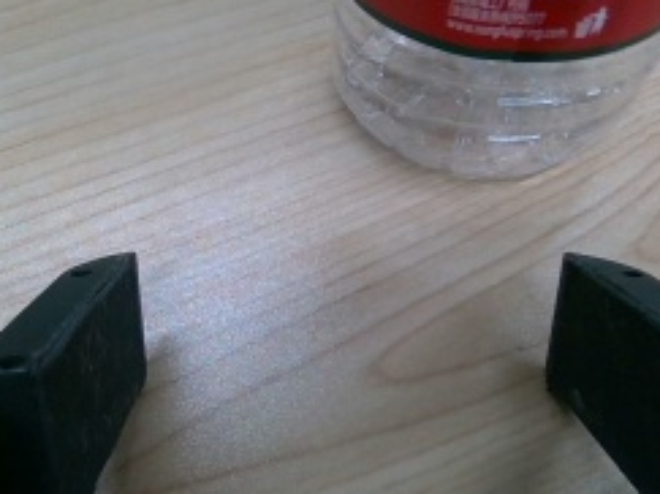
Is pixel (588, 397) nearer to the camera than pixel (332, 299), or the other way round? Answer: Pixel (588, 397)
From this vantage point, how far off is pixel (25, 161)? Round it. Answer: Around 12 centimetres
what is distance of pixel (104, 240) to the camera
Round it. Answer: Around 11 centimetres
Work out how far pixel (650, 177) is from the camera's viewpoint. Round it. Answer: Around 13 centimetres
